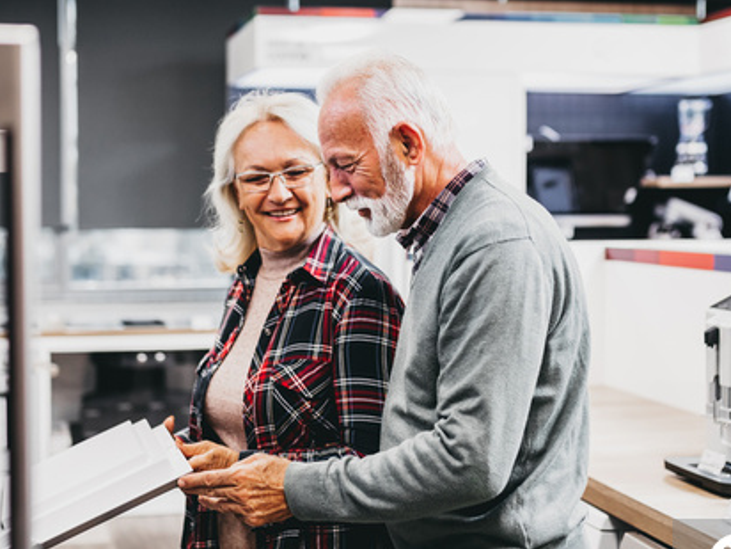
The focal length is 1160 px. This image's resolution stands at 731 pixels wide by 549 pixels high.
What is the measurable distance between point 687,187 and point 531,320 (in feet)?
16.2

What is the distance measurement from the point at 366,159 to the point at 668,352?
74.6 inches

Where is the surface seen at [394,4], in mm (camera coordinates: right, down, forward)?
(140, -1279, 5551)

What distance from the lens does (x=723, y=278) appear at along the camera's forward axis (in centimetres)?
286

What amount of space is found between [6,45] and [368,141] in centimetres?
99

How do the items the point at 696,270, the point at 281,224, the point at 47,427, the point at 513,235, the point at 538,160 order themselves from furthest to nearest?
the point at 538,160 → the point at 47,427 → the point at 696,270 → the point at 281,224 → the point at 513,235

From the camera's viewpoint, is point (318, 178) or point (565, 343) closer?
point (565, 343)

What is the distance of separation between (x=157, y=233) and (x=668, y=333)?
355 centimetres

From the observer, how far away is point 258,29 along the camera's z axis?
17.0ft

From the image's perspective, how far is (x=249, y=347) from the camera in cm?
169

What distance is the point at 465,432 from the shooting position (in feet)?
4.36

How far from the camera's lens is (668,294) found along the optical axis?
315cm

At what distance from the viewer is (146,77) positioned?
6.10 metres

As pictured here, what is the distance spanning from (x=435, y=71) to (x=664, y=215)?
5.04ft

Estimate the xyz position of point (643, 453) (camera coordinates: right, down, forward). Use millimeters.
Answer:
(606, 391, 2513)

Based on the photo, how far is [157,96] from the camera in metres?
6.11

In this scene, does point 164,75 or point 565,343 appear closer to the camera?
point 565,343

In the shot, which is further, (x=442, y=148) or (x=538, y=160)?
(x=538, y=160)

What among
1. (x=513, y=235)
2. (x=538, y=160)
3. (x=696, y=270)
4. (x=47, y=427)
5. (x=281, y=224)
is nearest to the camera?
(x=513, y=235)

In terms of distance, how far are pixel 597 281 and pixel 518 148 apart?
2.06 meters

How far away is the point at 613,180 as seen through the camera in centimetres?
597

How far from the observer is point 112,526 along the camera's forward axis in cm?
505

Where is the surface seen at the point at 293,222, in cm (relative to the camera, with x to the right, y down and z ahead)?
(-10, -7, 167)
